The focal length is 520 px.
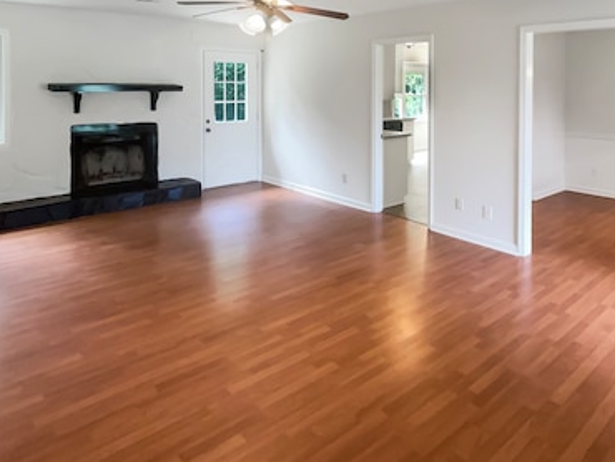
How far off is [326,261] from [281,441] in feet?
7.92

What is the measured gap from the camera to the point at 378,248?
16.5ft

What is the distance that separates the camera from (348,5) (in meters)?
5.34

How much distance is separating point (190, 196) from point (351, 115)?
247 centimetres

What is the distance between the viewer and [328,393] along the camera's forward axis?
2.74m

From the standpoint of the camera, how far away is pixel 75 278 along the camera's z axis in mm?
4412

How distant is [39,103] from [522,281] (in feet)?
18.1

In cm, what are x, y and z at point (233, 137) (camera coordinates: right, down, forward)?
(-110, -143, 790)

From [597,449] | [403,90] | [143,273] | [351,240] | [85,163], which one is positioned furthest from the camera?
[403,90]

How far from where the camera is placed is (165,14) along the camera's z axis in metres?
6.50

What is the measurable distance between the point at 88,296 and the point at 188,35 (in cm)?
442

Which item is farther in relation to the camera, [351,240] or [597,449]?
[351,240]

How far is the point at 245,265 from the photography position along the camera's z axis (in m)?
4.68

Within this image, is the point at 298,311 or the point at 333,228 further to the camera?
the point at 333,228

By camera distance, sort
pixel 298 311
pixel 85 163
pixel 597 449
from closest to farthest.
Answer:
pixel 597 449, pixel 298 311, pixel 85 163

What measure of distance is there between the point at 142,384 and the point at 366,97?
14.4 feet

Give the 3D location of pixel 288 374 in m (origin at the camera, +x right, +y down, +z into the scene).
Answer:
(-0.10, 0.77, 2.92)

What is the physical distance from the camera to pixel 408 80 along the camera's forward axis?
10.4 meters

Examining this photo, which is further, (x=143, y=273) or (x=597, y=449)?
(x=143, y=273)

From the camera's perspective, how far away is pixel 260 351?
318cm

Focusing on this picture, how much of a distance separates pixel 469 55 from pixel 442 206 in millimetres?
1569

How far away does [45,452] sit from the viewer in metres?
2.38

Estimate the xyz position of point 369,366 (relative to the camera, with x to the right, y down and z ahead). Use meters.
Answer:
(0.35, 0.74, 2.97)
